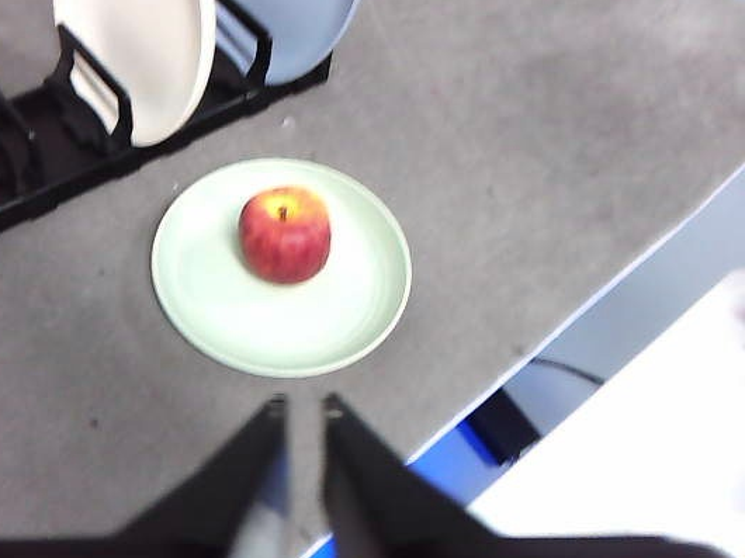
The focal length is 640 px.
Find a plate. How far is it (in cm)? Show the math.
Pixel: (309, 328)
Edge pixels: (152, 268), (411, 268)
Span in the image = 411 - 152 = 259 px
Physical span ≈ 20.1 cm
Depth = focal length · physical span / span in the image = 640 · 20.1 / 259 = 49.7 cm
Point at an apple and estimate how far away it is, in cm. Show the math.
Pixel: (284, 221)
Edge pixels: (284, 187), (284, 283)
Span in the image = 283 - 187 = 96 px
Physical span ≈ 7.3 cm
Depth = focal length · physical span / span in the image = 640 · 7.3 / 96 = 48.7 cm
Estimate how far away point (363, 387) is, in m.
0.469
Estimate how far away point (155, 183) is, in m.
0.546
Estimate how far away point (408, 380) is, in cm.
47.6
